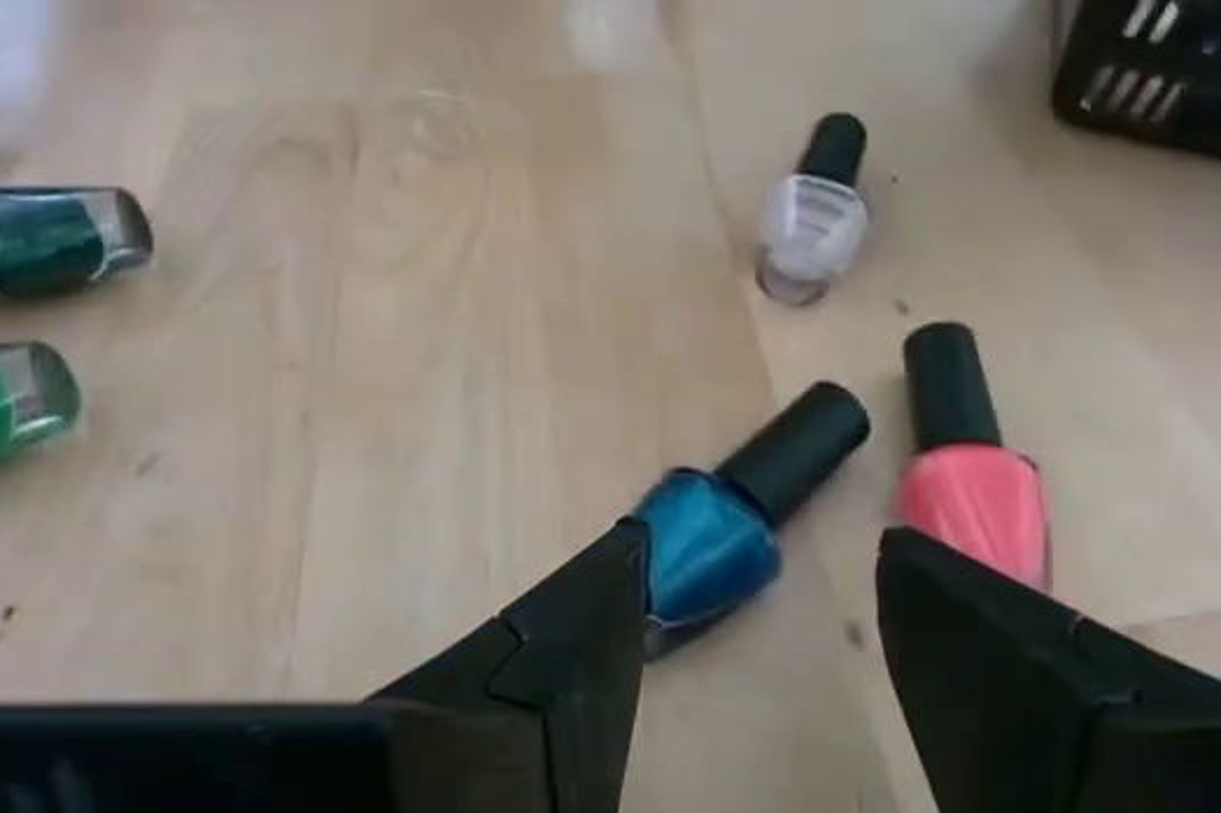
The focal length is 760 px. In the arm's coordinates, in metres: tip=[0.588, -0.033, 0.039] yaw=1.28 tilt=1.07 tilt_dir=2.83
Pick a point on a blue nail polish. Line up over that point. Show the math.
Blue nail polish: at (709, 534)
Where the gripper would land: (746, 612)
Offset right in the image ≈ -0.007 m
Offset up in the image ≈ 0.008 m
Image right, in the arm's axes = (cos(yaw), sin(yaw)) = (cos(1.28), sin(1.28)) = (0.287, 0.958)
Image up, in the arm's axes = (-sin(yaw), cos(yaw)) = (-0.958, 0.287)
Move = offset right × image right + offset up × image up = -0.007 × (0.287, 0.958) + 0.008 × (-0.958, 0.287) = (-0.010, -0.004) m
New position = tip + move = (0.588, -0.033) + (-0.010, -0.004) = (0.578, -0.037) m
Distance to move = √((-0.010)² + (-0.004)²) = 0.011 m
Lined up already (within 0.02 m)? 0.011 < 0.02, so yes
